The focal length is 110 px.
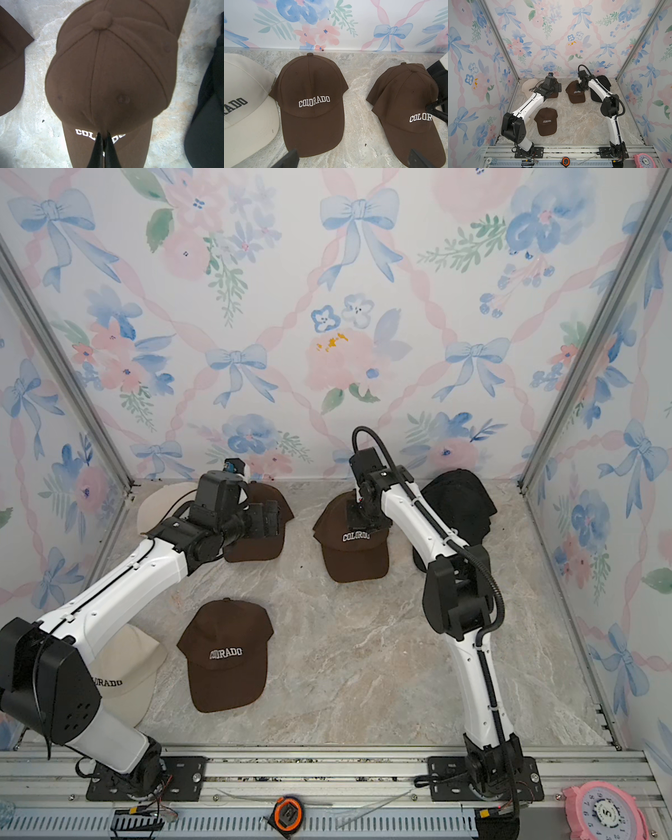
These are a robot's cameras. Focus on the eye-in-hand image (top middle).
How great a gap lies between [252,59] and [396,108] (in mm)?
449

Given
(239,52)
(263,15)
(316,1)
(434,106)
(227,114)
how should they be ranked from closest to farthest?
(434,106)
(227,114)
(316,1)
(263,15)
(239,52)

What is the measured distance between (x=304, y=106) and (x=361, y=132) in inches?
6.52

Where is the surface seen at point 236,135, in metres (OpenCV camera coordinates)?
(-0.207, 0.103, 0.277)

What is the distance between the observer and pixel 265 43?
1.423 feet

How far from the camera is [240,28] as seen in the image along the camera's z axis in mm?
388

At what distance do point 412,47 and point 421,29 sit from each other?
8.7cm

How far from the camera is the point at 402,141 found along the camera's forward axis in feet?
0.902

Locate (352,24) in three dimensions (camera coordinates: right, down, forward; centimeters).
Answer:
(5.6, -18.2, 38.1)

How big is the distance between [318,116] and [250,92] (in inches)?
6.32

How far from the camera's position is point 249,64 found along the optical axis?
30.9 centimetres

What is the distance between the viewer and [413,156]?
0.255 ft

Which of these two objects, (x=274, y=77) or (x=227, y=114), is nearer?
(x=227, y=114)

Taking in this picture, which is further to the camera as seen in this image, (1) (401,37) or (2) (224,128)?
(1) (401,37)

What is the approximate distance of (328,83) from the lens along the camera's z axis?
11.51 inches

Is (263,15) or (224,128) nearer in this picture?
(224,128)

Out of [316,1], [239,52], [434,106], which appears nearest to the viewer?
[434,106]

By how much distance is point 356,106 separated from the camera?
34.1cm

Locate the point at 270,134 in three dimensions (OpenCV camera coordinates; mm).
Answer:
(-149, 109, 290)

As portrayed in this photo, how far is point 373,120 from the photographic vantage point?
1.062ft

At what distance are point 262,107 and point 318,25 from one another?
270 mm

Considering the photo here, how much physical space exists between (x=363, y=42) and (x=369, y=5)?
0.125 m

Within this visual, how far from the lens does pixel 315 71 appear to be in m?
0.278
